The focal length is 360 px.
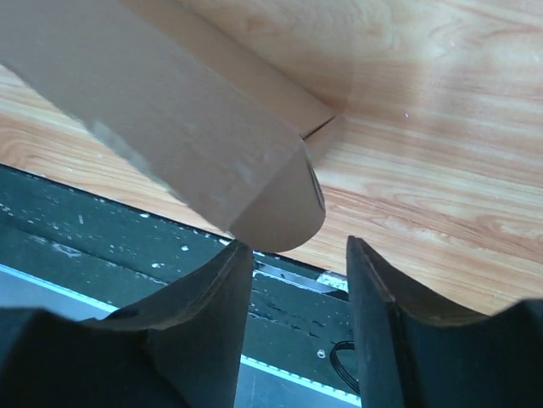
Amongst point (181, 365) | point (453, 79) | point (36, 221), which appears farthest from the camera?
point (36, 221)

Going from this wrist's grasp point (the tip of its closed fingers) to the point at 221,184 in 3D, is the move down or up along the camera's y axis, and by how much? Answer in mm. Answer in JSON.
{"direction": "up", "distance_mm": 24}

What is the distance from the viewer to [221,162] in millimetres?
132

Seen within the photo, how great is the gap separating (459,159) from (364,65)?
8.3 cm

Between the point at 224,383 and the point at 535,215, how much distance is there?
216 mm

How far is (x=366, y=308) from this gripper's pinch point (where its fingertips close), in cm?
5.3

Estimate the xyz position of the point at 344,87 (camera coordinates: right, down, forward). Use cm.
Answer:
(4.6, -7.2, 22.3)

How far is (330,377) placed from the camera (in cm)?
32.0

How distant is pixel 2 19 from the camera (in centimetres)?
16.3

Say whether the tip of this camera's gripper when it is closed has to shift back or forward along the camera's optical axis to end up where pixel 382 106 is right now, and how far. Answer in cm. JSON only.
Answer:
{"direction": "forward", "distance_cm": 7.1}

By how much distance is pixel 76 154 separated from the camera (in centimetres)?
31.7

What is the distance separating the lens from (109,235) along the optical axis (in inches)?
13.46

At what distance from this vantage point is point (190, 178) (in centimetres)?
13.4

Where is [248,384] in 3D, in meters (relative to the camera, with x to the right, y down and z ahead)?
(-0.022, 0.179, 0.363)

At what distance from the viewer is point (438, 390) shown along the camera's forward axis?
2.21 inches

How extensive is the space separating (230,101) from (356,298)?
0.083 meters

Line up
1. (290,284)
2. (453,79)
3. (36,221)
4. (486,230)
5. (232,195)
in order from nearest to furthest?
(232,195) < (453,79) < (486,230) < (290,284) < (36,221)

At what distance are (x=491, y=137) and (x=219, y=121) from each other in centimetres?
16.6

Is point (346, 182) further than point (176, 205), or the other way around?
point (176, 205)

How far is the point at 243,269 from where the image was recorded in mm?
131

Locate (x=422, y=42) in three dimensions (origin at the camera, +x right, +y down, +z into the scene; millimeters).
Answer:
(85, -92, 198)

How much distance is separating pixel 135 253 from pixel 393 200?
0.233 m

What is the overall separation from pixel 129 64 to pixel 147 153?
0.037 m

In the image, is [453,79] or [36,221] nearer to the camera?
[453,79]

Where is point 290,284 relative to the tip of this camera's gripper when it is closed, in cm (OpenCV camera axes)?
(1.0, 4.8, 14.8)

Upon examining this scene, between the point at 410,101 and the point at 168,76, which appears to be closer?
the point at 168,76

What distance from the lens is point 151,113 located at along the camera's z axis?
0.448ft
